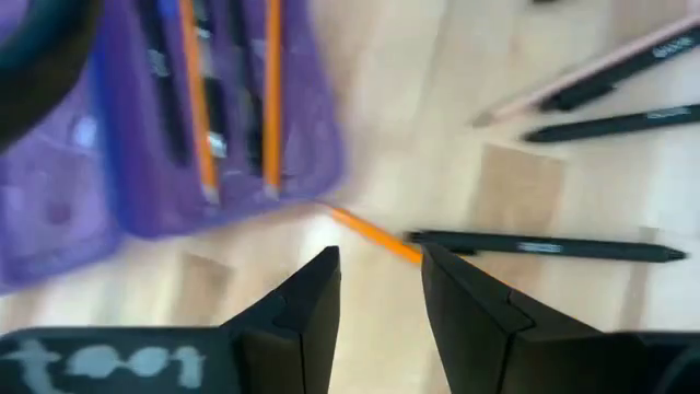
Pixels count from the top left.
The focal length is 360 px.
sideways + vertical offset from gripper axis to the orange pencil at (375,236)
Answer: It's 0.3 centimeters to the right and 3.7 centimeters down.
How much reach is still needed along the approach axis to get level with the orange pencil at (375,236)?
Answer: I'd say 9.4 centimeters.
